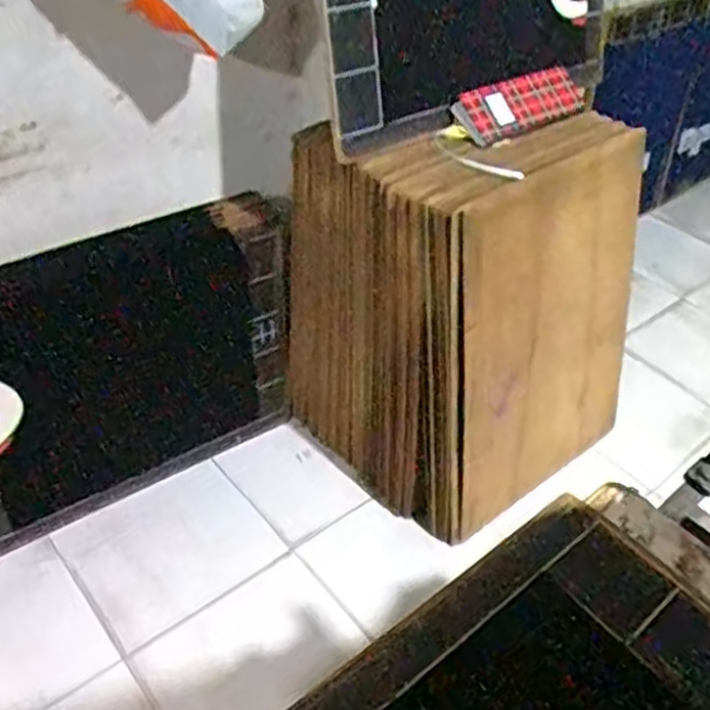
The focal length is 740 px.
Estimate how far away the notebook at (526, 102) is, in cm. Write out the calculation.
Endpoints: (460, 124), (575, 82)
Physical size: about 24.5 cm
Apparent size = sqrt((575 - 460)^2 + (124 - 82)^2) = 122 px
Depth = focal length * physical size / apparent size = 740 * 24.5 / 122 = 148.6 cm
